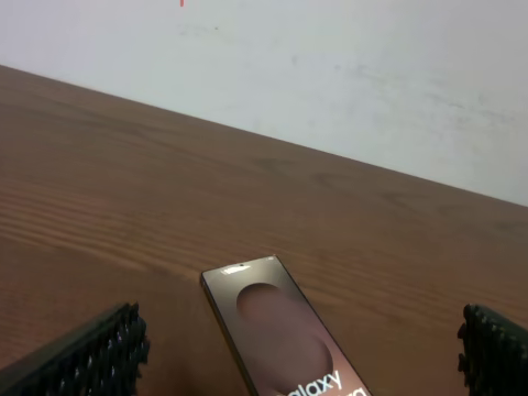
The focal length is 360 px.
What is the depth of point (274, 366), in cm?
25.7
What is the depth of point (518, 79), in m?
0.56
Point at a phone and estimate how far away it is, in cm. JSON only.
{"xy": [293, 362], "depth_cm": 26.2}
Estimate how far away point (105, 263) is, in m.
0.30
